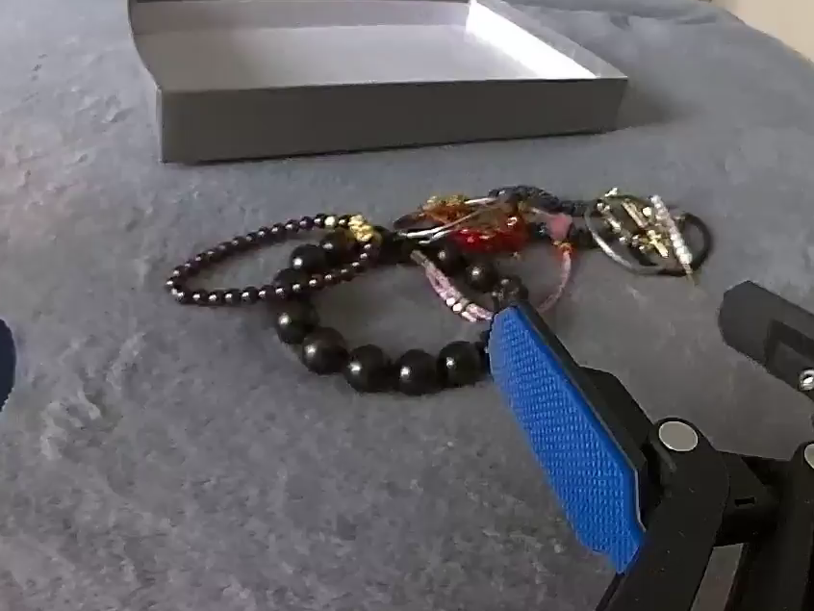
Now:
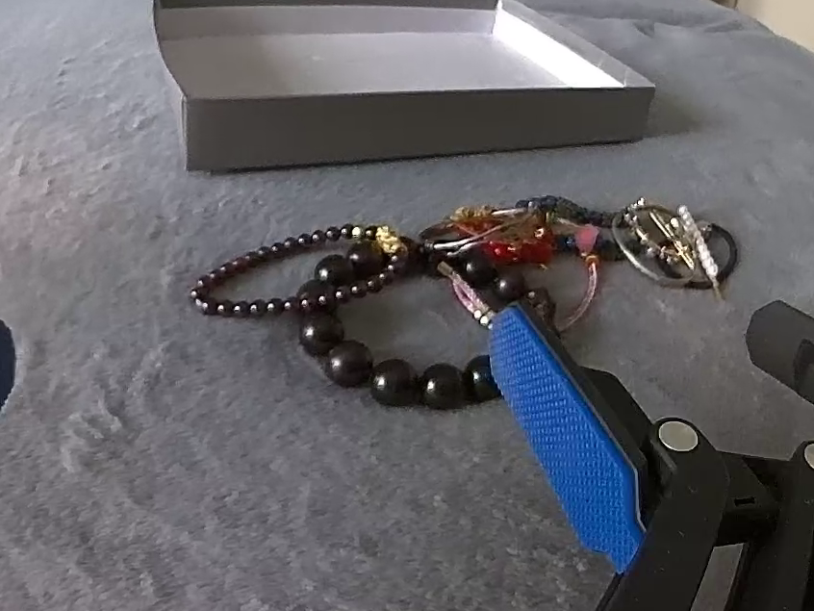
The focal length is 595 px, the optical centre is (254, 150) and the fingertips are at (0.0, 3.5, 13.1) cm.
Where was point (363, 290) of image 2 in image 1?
[337, 278]
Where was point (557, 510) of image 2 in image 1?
[540, 497]
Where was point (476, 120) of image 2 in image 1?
[448, 111]
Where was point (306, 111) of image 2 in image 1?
[279, 102]
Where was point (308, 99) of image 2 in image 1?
[281, 91]
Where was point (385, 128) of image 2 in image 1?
[355, 119]
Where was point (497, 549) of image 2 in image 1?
[474, 531]
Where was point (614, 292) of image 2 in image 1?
[586, 279]
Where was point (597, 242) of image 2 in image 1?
[570, 231]
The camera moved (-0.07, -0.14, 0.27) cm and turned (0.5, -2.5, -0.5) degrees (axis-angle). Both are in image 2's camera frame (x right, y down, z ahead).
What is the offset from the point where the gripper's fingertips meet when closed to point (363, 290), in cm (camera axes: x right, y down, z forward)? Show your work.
Match in image 1: (337, 278)
Lens distortion: small
With the camera's turn undone = (337, 278) rotated by (-0.5, 2.5, 0.5) degrees = (363, 285)
Disparity in y = 285 - 290 = -5 px, too small to triangulate
Depth by eye ≈ 19.1 cm
Right of the camera = (x - centre x) · depth / focal length = (363 - 254) · 19.1 / 595 = 3.5 cm
Down from the camera = (y - centre y) · depth / focal length = (290 - 150) · 19.1 / 595 = 4.5 cm
From the fingertips = (right, down, depth) - fingertips = (3.5, 4.5, 19.1) - (0.0, 3.5, 13.1) = (3.5, 1.0, 6.0) cm
If I closed now, would that point be between the fingertips? no
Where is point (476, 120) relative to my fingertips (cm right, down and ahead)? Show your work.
Match in image 1: (448, 111)
Lens distortion: small
With the camera's turn undone = (448, 111) rotated by (-0.5, 2.5, 0.5) degrees = (477, 117)
Disparity in y = 117 - 120 = -3 px, too small to triangulate
Depth by eye ≈ 28.5 cm
Right of the camera ≈ 11.2 cm
Down from the camera ≈ -1.5 cm
From the fingertips = (right, down, depth) - fingertips = (11.2, -1.5, 28.5) - (0.0, 3.5, 13.1) = (11.2, -5.0, 15.4) cm
If I closed now, would that point be between the fingertips? no
